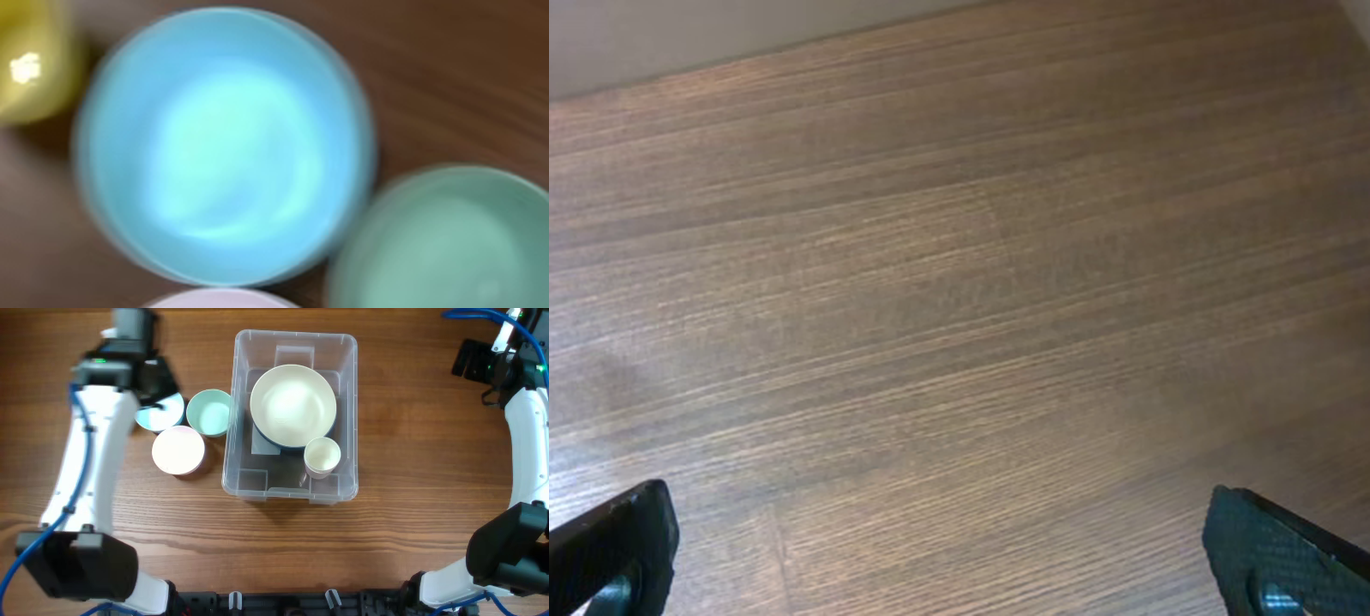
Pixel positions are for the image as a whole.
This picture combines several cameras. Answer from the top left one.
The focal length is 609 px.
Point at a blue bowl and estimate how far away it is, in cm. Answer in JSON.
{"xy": [224, 145], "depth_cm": 30.5}
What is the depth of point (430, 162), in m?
0.312
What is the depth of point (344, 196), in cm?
26.4
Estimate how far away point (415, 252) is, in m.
0.310
